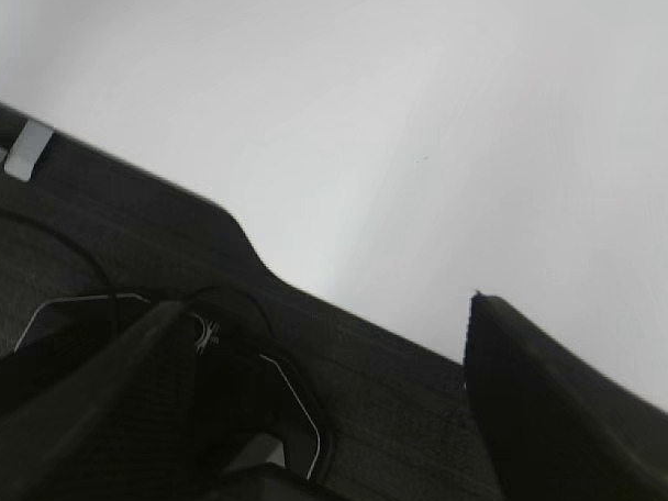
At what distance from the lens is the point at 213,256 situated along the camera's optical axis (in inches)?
39.68

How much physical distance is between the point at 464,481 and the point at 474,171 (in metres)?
0.763

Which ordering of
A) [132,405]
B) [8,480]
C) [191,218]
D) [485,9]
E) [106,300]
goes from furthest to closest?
[191,218] → [106,300] → [485,9] → [132,405] → [8,480]

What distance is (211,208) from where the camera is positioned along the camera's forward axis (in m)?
1.018

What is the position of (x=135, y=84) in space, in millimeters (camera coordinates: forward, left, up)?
(334, 123, 103)

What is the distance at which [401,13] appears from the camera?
0.323 m

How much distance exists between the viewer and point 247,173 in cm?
31.7

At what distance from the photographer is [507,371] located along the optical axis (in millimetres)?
100

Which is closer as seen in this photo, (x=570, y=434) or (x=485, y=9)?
(x=570, y=434)

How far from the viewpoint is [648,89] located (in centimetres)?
30.2

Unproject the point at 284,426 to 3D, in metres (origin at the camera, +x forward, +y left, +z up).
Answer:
(0.891, 0.081, -0.286)

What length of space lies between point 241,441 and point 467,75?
61.5 cm

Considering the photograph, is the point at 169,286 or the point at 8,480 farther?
the point at 169,286

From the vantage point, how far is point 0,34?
34.8 cm

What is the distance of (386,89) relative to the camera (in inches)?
12.45

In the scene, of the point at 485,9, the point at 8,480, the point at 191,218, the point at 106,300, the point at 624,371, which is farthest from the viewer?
the point at 191,218

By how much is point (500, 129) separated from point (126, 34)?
23.8 centimetres

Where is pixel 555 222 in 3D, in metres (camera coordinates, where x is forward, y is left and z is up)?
(0.295, -0.121, 0.015)

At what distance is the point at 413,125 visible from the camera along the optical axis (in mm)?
311

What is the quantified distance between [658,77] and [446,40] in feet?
0.395

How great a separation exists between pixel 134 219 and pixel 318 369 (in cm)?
44.9

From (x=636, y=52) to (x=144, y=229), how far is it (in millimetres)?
899

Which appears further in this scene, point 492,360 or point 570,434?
point 492,360
